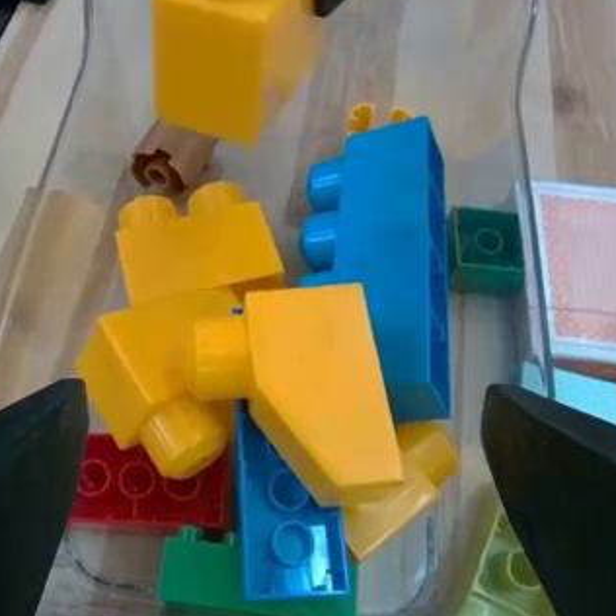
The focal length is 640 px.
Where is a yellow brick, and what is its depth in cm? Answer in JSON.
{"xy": [209, 248], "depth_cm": 26.3}
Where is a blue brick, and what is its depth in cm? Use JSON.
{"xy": [373, 231], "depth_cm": 25.5}
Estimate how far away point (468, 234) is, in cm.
28.4
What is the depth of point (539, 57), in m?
0.369
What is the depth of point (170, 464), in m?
0.208
